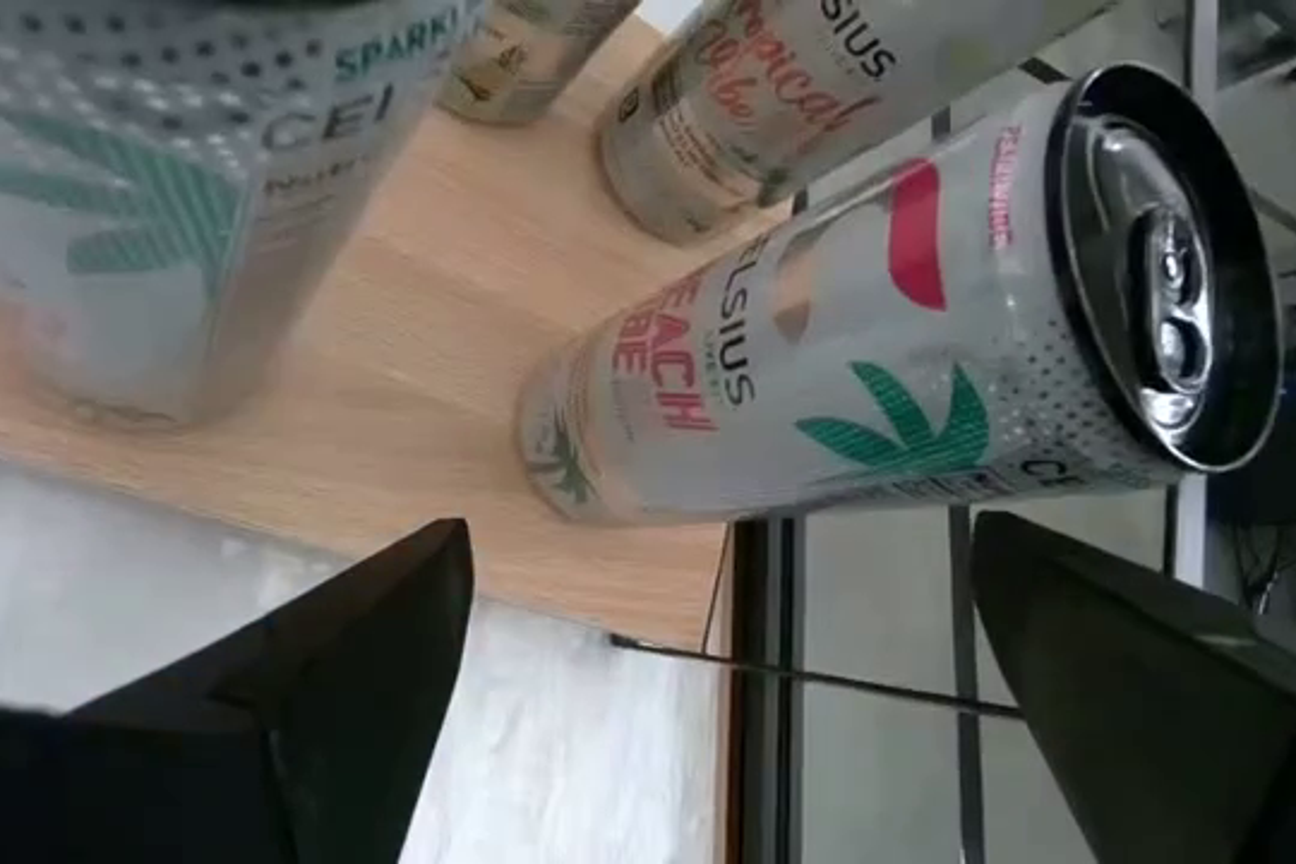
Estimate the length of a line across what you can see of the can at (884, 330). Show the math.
Real span ≈ 16.7 cm
Endpoints: (519, 412), (1262, 247)
Span in the image = sqrt((1262 - 519)^2 + (412 - 247)^2) = 761 px
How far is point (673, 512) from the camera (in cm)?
17.7
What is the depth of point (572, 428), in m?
0.195
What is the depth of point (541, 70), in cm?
20.0
